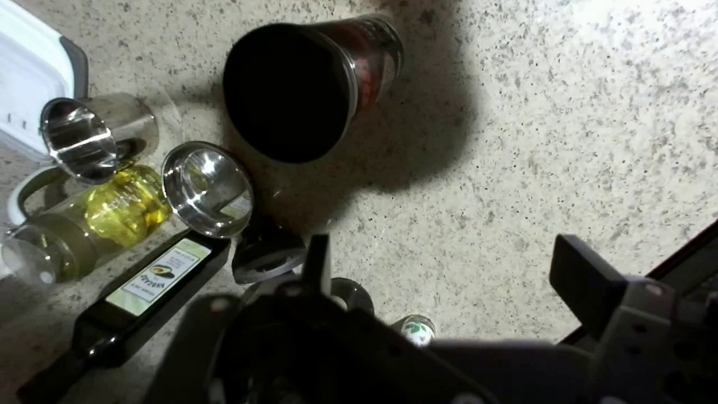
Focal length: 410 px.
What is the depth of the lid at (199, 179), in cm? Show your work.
True size ≈ 13.2 cm
Opposite edges: (172, 150), (244, 229)
Apparent size = √((244 - 172)² + (229 - 150)²) = 107 px
Distance from the camera = focal length · true size / apparent size = 410 · 13.2 / 107 = 50.6 cm
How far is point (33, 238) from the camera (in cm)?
42.3
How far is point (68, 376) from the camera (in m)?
0.38
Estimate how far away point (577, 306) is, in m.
0.14
